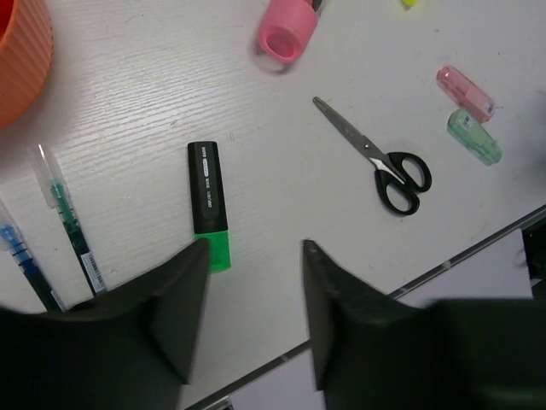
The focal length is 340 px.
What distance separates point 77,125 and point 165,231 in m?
0.102

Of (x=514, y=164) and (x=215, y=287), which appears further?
(x=514, y=164)

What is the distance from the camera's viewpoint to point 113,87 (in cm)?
25.2

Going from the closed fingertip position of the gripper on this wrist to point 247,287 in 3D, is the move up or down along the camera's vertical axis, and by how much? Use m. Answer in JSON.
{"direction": "down", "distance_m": 0.053}

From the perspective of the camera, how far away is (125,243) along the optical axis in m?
0.260

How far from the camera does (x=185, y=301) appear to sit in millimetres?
107

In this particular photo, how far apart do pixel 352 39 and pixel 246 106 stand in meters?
0.131

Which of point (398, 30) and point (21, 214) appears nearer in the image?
point (21, 214)

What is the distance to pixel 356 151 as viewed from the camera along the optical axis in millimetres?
330

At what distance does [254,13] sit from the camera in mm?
288

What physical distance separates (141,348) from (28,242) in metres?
0.219

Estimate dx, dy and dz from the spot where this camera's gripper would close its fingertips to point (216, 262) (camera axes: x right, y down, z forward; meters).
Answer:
(-0.035, 0.027, 0.120)

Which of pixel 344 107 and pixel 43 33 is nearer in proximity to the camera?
pixel 43 33

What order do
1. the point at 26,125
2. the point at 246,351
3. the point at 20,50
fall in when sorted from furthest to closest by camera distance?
the point at 246,351 > the point at 26,125 > the point at 20,50

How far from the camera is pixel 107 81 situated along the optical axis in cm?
25.0

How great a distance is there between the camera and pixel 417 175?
0.358 metres

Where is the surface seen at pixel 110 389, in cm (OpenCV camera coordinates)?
(-3.0, 3.5, 6.3)

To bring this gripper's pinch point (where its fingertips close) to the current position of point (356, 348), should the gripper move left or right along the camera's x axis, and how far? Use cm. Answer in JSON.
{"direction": "right", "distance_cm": 2.0}

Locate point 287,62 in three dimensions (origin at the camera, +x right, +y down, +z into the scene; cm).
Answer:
(1.9, -13.1, 30.1)

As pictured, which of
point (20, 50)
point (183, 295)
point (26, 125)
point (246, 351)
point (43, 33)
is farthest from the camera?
point (246, 351)

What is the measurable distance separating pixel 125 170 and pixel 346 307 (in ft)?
0.751

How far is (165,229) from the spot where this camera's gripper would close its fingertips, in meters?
0.143

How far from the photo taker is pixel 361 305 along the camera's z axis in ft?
0.249

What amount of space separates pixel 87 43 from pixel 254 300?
0.244 meters

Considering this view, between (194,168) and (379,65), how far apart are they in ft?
0.712

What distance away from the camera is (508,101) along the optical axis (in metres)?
0.406

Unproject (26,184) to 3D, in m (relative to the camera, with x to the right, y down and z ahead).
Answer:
(-0.170, -0.017, 0.235)
